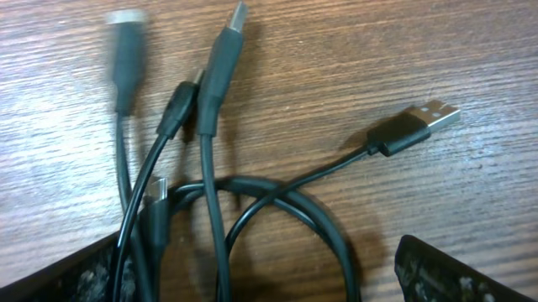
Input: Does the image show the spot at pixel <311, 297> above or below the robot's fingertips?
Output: below
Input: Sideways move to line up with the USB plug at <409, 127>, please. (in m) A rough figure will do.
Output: 0.05 to the right
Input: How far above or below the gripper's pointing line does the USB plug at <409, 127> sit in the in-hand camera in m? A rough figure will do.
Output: 0.04 up
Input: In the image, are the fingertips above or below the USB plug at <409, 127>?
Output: below
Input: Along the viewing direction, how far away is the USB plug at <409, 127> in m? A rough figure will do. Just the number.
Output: 0.10
